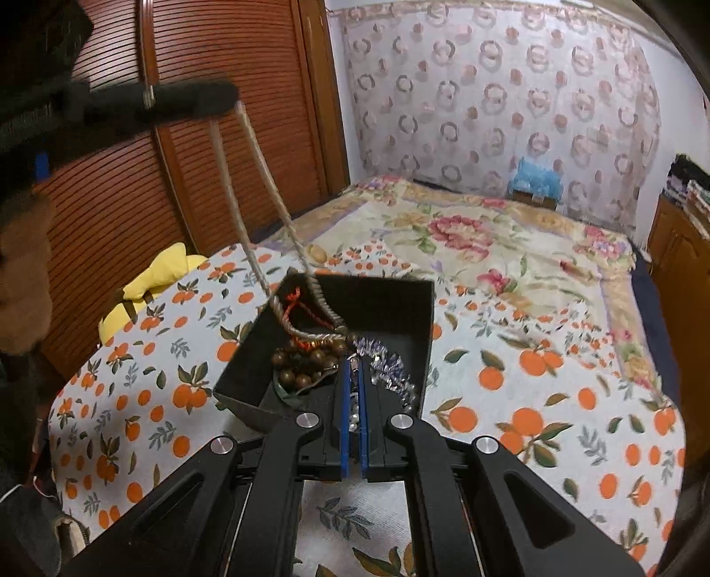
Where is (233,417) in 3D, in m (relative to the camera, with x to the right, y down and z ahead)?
(-0.099, 0.098, 0.196)

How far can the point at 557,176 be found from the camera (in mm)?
1271

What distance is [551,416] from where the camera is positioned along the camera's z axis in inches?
6.05

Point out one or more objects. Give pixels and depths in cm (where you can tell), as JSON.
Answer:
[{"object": "orange-print bedspread", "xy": [510, 400], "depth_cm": 17.4}, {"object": "necklace", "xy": [249, 178]}, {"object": "yellow plush toy", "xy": [151, 284], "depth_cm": 53.4}, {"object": "brown wooden bead bracelet", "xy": [306, 355]}, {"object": "open black jewelry box", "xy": [400, 306], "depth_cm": 21.9}, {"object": "wooden wardrobe", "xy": [133, 200], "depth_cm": 60.5}]

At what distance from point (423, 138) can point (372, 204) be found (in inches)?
41.03

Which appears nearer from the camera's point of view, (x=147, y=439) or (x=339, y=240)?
(x=147, y=439)

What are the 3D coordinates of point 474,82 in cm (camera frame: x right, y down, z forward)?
(78.6, -141.4, 122.5)

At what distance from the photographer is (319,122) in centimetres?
108.1

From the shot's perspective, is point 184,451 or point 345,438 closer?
point 345,438

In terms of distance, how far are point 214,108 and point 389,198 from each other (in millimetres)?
1191

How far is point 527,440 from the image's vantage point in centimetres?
14.7

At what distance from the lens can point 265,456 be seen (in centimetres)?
6.0

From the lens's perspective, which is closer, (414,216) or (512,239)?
(512,239)

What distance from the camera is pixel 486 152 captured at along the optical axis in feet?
4.973

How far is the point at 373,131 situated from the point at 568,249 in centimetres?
169.7

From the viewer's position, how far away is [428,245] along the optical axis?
876mm

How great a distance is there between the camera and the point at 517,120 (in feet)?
4.091

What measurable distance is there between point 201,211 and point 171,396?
0.781m
